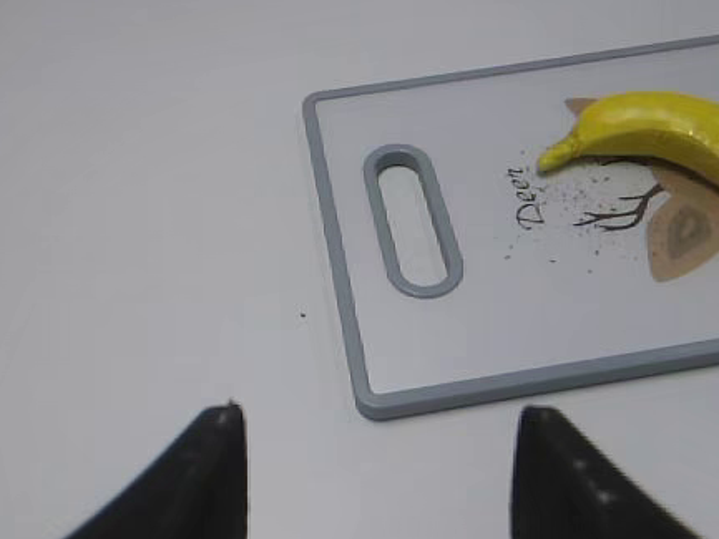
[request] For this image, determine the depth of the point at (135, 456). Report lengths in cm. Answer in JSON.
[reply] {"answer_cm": 37}
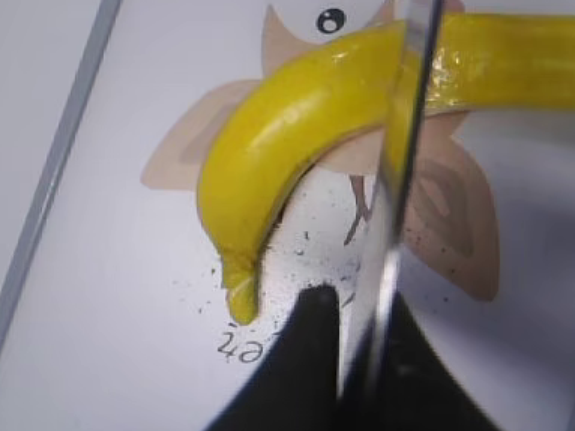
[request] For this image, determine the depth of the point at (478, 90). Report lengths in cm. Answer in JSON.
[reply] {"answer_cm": 24}
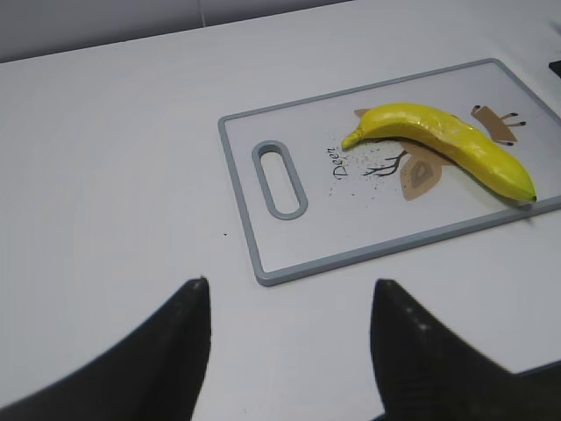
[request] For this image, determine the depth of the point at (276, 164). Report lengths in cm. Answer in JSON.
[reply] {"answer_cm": 46}
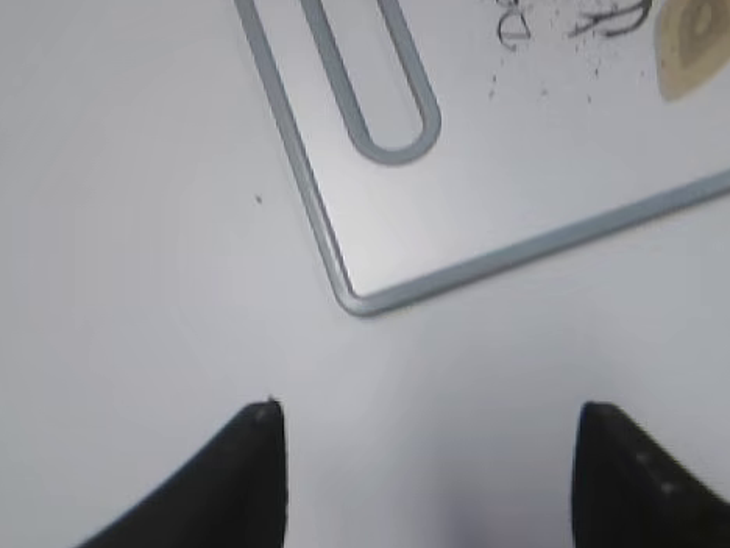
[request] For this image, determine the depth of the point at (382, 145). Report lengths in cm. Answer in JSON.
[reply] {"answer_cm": 33}
